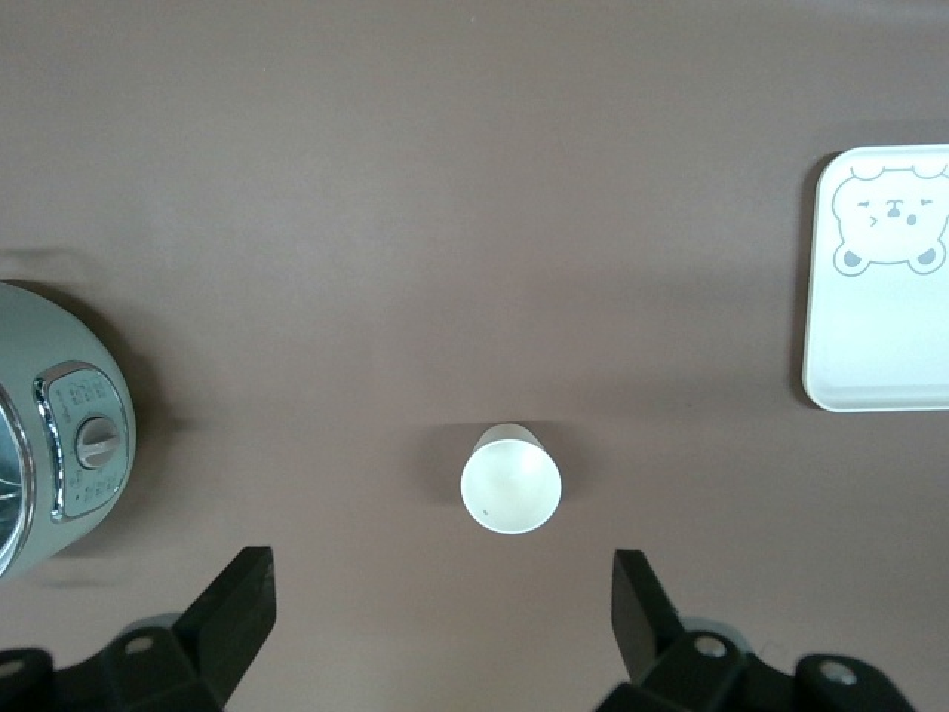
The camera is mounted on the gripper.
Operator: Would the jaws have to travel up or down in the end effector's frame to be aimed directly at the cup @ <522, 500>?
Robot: It's down.
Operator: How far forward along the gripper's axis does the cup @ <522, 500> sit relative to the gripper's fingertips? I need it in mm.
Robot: 280 mm ahead.
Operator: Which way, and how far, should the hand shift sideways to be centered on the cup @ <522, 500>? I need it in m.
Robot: About 0.044 m right, I think.
